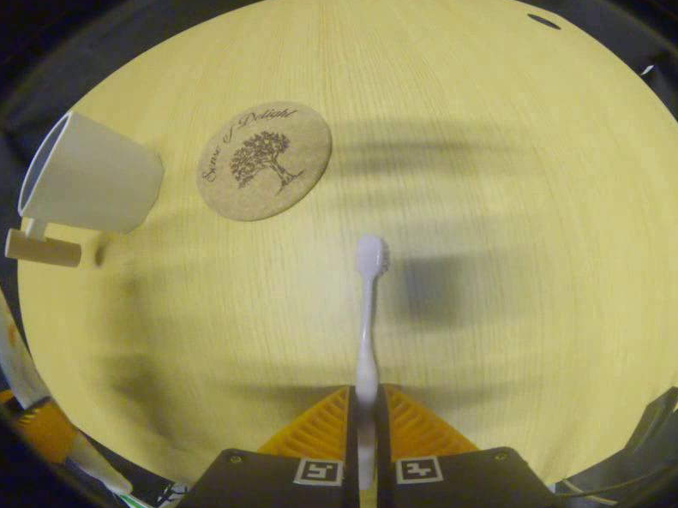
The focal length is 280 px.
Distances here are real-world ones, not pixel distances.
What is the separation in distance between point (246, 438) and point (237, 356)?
0.231 ft

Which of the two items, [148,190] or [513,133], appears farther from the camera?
[148,190]

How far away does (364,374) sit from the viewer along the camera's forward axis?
0.436 ft

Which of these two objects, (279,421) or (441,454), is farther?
(279,421)

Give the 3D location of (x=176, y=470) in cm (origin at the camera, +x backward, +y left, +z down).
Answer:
(-15.3, 16.8, 22.4)

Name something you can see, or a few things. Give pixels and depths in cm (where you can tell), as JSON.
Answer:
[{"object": "toothpaste tube", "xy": [11, 341]}, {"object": "cup", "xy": [91, 175]}, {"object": "white toothbrush", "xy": [368, 314], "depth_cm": 14.2}]

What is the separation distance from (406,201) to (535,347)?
0.393 feet

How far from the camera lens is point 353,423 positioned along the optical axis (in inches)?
3.84

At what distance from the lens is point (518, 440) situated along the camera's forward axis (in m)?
0.11

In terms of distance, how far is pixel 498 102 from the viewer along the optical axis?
0.15 meters

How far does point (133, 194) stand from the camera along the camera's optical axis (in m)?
0.16

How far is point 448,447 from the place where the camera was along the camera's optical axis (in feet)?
0.23

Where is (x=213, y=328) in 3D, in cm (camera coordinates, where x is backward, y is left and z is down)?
(-16.0, 8.0, 5.1)

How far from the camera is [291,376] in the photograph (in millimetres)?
147

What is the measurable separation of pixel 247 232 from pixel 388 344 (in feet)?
0.36

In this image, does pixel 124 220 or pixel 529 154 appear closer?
pixel 529 154

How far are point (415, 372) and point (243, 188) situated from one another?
0.16 m

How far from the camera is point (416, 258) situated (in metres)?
0.14
